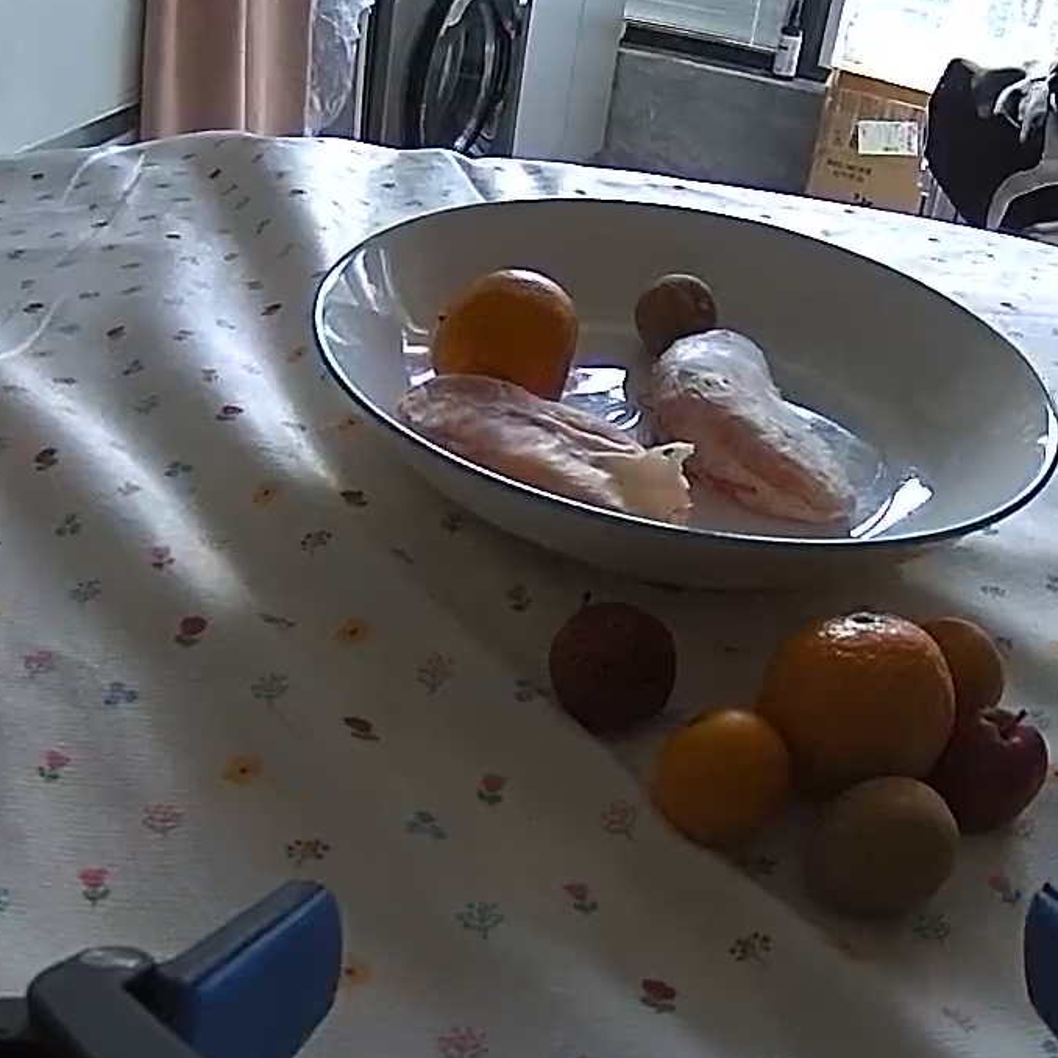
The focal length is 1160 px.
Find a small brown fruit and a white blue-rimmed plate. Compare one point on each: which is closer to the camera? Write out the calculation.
Small brown fruit: pixel (609, 659), depth ≈ 23.2 cm
White blue-rimmed plate: pixel (869, 350), depth ≈ 37.2 cm
Comparison: 23.2 < 37.2
Closer to the camera: small brown fruit
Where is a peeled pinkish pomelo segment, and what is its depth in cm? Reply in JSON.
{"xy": [487, 420], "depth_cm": 26.8}
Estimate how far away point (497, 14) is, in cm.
184.2
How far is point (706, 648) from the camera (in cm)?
26.4
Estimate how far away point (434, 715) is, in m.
0.231
